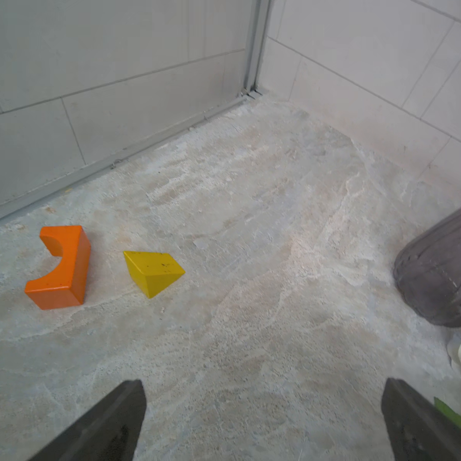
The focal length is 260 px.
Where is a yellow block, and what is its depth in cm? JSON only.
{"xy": [156, 269], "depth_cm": 22.2}
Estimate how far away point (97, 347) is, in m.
0.203
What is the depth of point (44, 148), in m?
0.304
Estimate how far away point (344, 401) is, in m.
0.223
